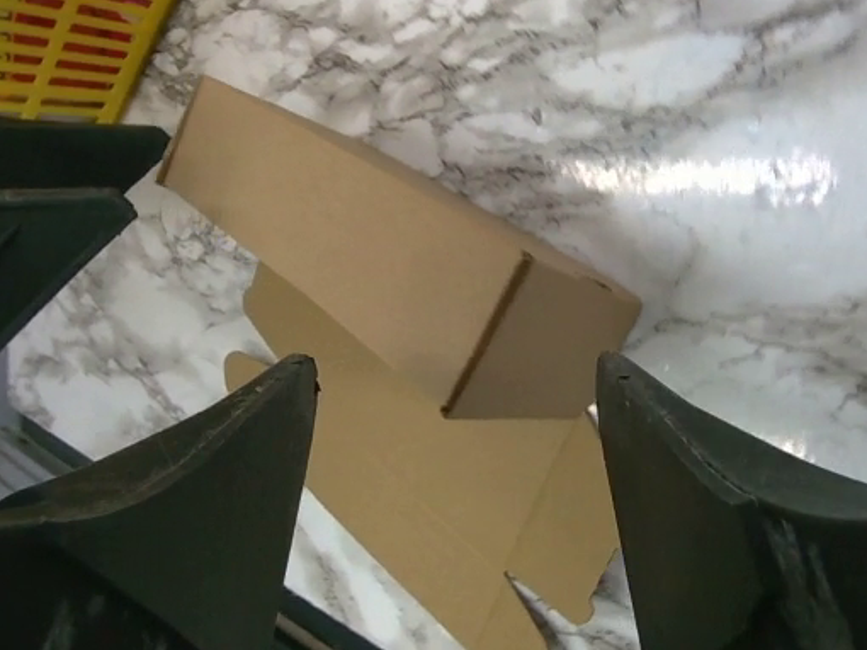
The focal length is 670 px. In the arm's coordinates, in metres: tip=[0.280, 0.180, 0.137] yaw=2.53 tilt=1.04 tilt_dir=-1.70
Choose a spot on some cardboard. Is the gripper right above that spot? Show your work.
Cardboard: pixel (459, 504)
Spot straight below the gripper: (675, 330)
Gap right in the picture ≈ -0.106 m
Gap up in the picture ≈ -0.085 m
Picture right, in the arm's axes = (cos(yaw), sin(yaw)) = (cos(2.53), sin(2.53)) = (-0.819, 0.574)
Picture up, in the arm's axes = (-sin(yaw), cos(yaw)) = (-0.574, -0.819)
Move = gap right * picture right + gap up * picture up = -0.106 * (-0.819, 0.574) + (-0.085) * (-0.574, -0.819) = (0.136, 0.009) m
Goal = tip + move = (0.280, 0.180) + (0.136, 0.009) = (0.416, 0.189) m
Distance to move = sqrt(0.136^2 + 0.009^2) = 0.136 m
Lined up (within 0.02 m)? 0.136 >= 0.02, so no
